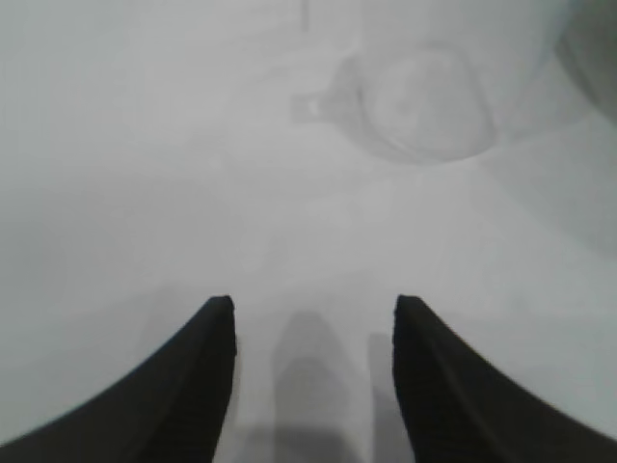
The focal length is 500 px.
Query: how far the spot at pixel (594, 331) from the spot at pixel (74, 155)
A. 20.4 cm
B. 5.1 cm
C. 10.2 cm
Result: A
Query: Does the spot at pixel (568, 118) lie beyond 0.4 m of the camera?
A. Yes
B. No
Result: B
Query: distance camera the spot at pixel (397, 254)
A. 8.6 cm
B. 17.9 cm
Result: B
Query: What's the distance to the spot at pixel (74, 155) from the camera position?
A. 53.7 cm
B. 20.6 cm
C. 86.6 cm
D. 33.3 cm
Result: B
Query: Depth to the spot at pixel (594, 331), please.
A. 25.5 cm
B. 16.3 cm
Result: B
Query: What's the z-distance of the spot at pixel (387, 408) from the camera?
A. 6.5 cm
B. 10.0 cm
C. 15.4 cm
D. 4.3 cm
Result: C
